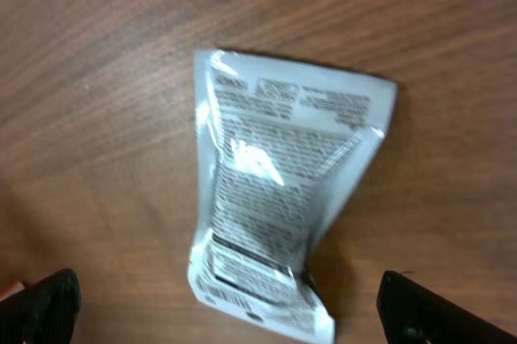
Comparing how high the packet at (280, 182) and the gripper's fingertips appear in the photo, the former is higher.
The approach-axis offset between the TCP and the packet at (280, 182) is 4 cm.
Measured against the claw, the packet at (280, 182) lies right.
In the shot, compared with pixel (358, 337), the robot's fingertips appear higher.
